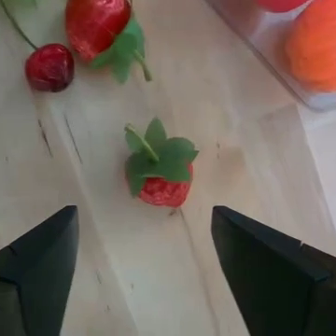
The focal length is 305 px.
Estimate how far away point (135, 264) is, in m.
0.16
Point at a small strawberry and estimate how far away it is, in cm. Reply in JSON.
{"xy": [161, 177], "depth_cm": 13.0}
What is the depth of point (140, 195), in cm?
14.0
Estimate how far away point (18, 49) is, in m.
0.14
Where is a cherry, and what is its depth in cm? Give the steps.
Location: (49, 68)
Endpoints: (25, 67), (74, 67)
Apparent size = 74 − 25 = 49 px
Actual size ≈ 2.1 cm
Distance from the camera = focal length × actual size / apparent size = 305 × 2.1 / 49 = 13.1 cm
